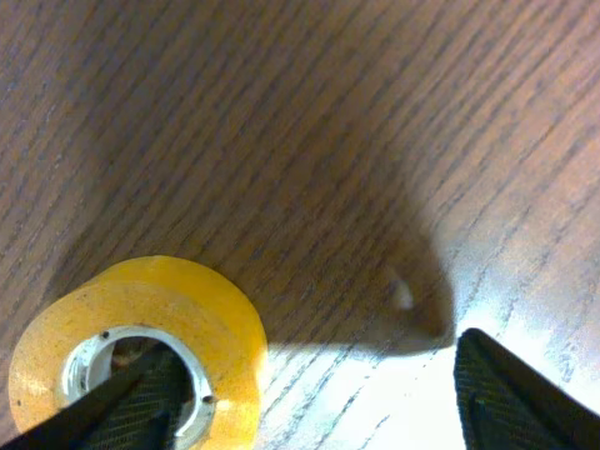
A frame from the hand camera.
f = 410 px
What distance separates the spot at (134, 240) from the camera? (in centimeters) It's roughly 9.9 cm from the lens.
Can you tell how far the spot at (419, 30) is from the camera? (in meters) It's roughly 0.088 m from the lens.
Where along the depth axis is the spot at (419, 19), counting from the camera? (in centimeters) Roughly 8.8 cm from the viewpoint.
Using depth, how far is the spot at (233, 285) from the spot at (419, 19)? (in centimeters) They're about 7.4 cm apart.
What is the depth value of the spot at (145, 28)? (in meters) About 0.089 m from the camera.
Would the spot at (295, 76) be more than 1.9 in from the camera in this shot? Yes.
